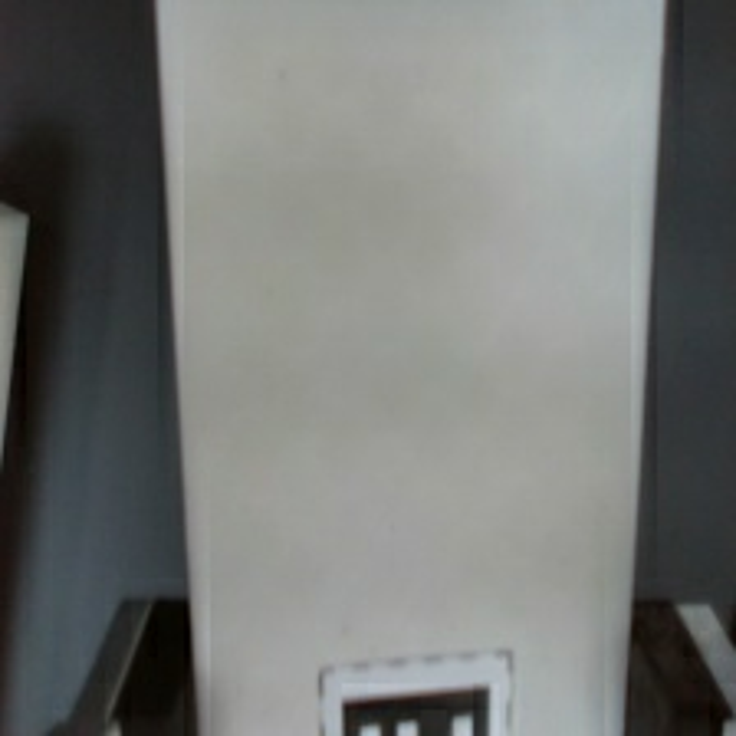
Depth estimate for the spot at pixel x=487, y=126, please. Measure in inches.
2.6 in
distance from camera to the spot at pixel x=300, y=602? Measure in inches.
2.8 in
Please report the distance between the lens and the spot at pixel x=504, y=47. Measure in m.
0.064 m
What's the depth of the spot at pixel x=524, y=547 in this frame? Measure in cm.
7.2 cm
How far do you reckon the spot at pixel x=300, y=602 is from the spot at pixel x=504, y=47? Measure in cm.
4.8 cm
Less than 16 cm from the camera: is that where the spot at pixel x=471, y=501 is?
Yes
